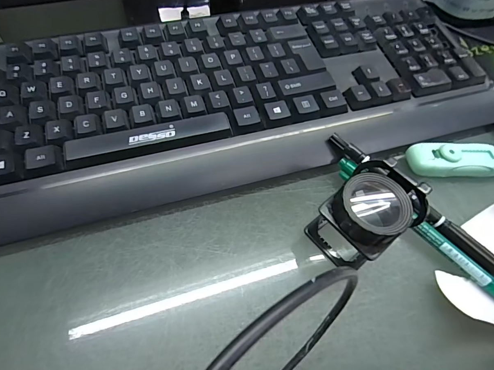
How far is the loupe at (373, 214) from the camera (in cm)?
19.6
